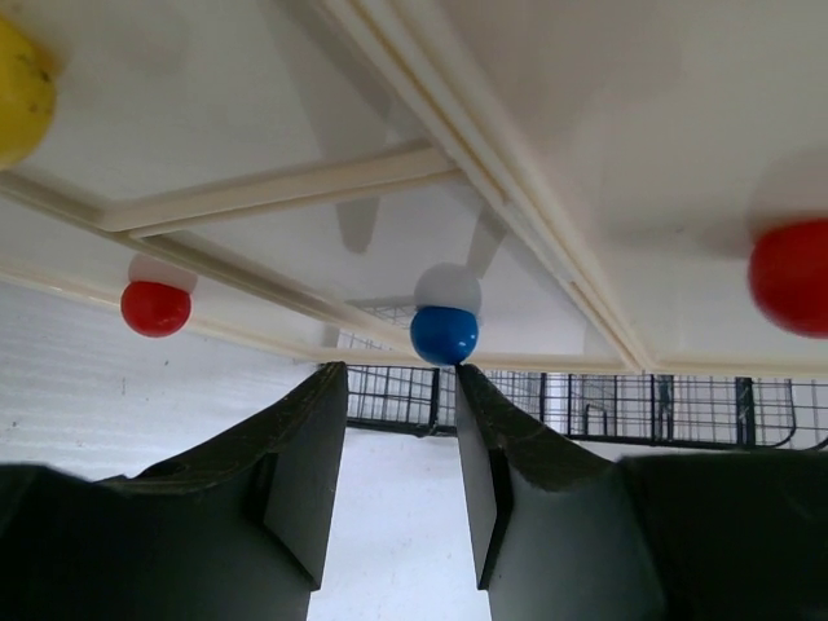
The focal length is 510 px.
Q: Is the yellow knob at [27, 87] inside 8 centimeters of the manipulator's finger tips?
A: no
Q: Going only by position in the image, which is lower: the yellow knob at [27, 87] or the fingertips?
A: the fingertips
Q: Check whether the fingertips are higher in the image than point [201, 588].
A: yes
